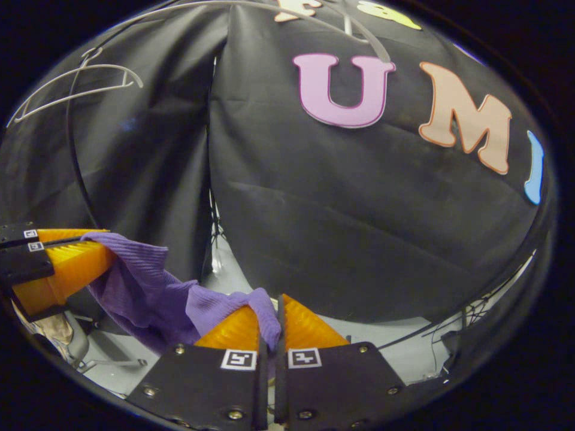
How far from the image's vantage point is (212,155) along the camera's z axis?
2.056ft

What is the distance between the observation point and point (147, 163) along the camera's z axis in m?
0.483

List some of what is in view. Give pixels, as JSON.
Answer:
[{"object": "purple garment", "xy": [150, 290]}]

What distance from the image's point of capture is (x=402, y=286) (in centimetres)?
56.1

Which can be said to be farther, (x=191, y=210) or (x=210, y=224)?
(x=210, y=224)

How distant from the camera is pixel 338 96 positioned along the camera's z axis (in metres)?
0.423

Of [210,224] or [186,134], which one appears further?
[210,224]

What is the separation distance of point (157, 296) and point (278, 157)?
0.530 meters

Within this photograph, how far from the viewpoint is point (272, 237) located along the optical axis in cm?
68.7

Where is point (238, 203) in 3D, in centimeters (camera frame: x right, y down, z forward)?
(-17.8, -4.9, 67.3)

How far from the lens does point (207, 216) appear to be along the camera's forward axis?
71.9 centimetres

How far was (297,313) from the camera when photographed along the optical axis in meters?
0.107

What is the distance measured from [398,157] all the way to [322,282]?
0.567 meters

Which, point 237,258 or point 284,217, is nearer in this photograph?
point 284,217

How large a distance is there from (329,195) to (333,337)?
0.500m

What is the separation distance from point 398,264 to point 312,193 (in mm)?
390

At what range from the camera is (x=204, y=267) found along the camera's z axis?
792 millimetres

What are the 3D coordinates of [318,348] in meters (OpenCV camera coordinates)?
(0.017, 0.074, 0.072)
